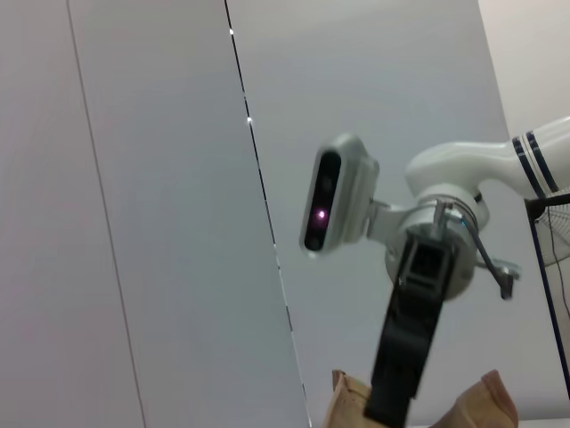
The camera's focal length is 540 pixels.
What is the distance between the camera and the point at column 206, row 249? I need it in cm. 74.1 cm
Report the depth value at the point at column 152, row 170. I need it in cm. 67.1 cm
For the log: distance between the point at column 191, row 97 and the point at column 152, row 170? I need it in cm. 17.3 cm
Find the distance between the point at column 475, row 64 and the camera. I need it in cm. 81.8 cm
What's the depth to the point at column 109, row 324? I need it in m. 0.553 m
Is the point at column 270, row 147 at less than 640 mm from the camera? Nope
